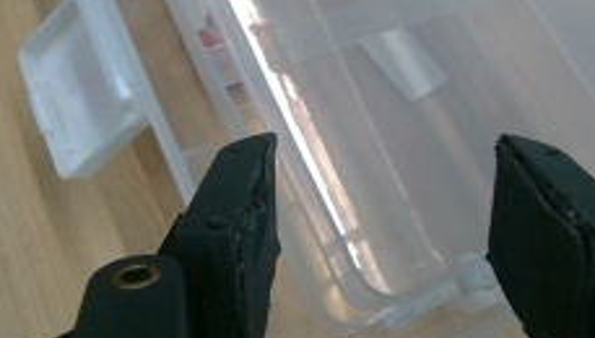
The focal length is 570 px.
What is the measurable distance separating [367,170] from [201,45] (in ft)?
0.383

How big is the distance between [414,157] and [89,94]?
165 mm

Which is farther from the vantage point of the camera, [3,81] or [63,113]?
[3,81]

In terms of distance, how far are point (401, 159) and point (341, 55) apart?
0.068 m

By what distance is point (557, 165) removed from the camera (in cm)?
9.0

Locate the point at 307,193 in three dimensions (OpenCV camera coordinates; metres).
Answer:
(0.006, 0.012, 0.294)

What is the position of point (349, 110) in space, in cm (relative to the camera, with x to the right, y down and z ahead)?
(2.9, -3.2, 30.8)

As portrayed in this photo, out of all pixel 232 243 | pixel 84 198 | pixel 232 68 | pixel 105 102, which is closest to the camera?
pixel 232 243

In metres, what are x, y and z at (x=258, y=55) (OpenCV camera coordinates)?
(-0.021, -0.063, 0.314)

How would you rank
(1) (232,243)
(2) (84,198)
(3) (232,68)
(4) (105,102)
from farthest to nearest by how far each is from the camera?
(3) (232,68) → (2) (84,198) → (4) (105,102) → (1) (232,243)

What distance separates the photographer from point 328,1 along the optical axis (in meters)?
0.325

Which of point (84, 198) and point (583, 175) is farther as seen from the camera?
point (84, 198)

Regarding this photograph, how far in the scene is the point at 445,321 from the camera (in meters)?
0.286

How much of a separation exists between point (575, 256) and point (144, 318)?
0.055m

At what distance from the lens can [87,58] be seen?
0.764ft

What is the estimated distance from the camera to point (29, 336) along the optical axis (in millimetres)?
261

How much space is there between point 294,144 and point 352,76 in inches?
2.02

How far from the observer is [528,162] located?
0.092 meters

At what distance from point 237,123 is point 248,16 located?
6.3 centimetres

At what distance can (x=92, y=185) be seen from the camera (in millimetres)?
290

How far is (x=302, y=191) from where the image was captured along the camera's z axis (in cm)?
29.4

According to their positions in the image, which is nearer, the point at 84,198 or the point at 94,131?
the point at 94,131

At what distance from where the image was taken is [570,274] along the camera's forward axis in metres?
0.076
